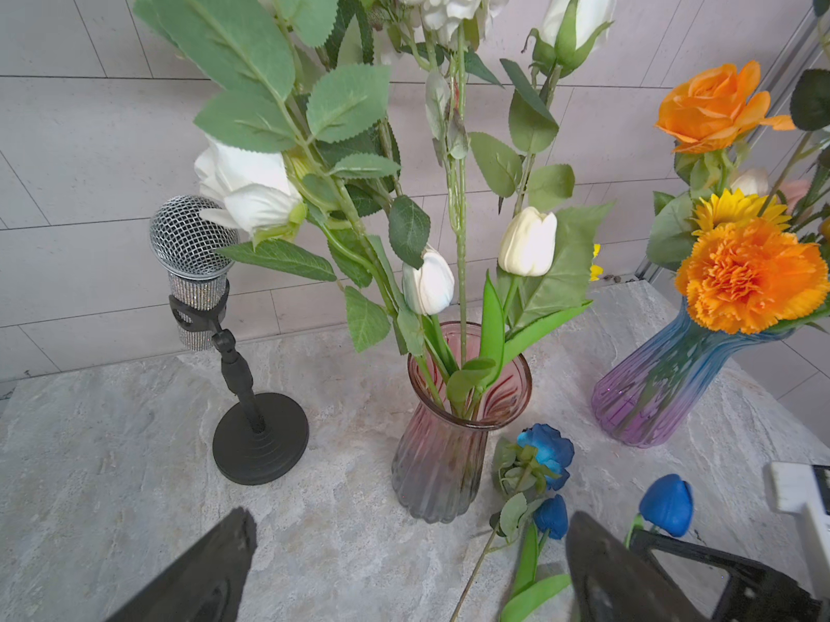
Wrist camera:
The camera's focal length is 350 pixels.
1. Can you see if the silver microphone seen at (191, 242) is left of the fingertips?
Yes.
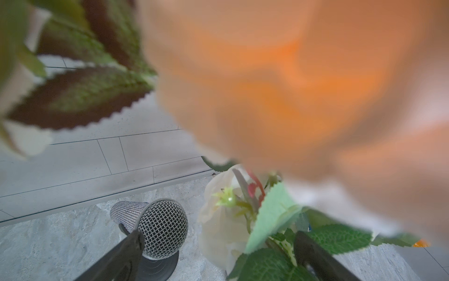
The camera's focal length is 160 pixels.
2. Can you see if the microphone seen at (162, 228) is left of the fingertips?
Yes.
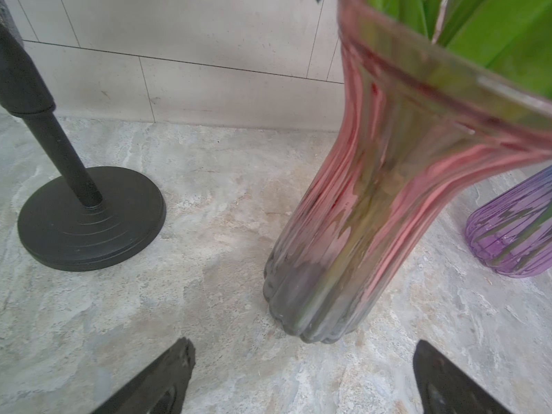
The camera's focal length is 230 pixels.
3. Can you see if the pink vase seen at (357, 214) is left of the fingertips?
No.
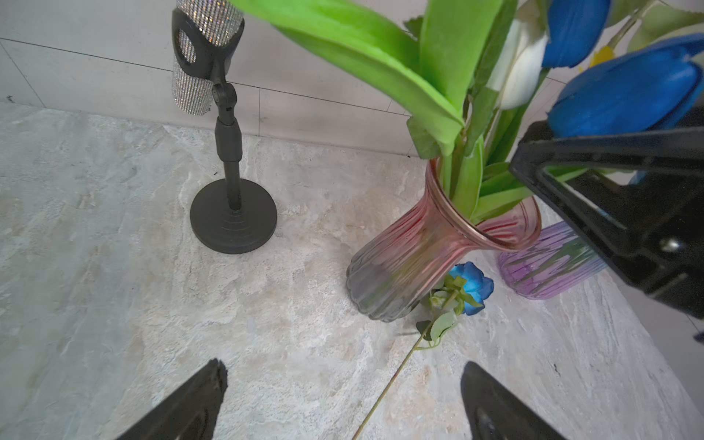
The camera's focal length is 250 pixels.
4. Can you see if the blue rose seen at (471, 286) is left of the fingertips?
No.
